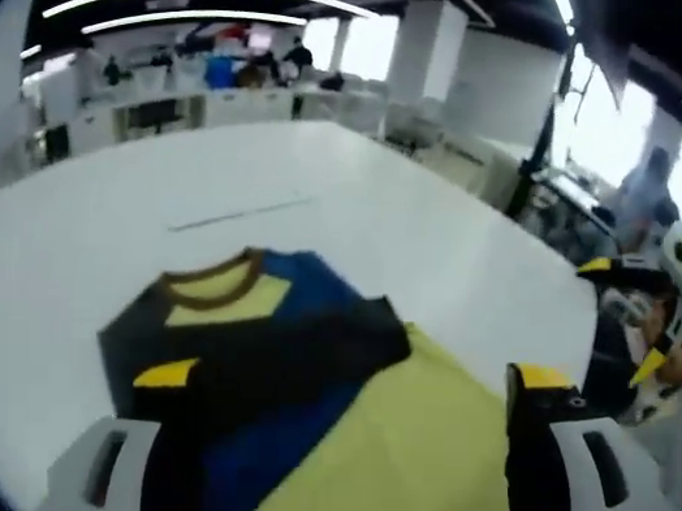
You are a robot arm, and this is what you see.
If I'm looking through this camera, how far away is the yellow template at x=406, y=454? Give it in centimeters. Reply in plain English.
19.4 centimetres from the camera.
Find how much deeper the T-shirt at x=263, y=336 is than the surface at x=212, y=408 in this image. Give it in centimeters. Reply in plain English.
I'd say 7.5 centimetres.
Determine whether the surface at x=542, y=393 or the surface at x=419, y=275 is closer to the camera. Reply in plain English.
Pretty sure it's the surface at x=542, y=393.
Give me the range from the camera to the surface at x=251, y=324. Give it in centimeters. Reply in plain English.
It's about 27.7 centimetres away.
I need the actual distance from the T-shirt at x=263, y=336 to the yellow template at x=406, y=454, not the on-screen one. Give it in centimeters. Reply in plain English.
Straight line: 18.1 centimetres.
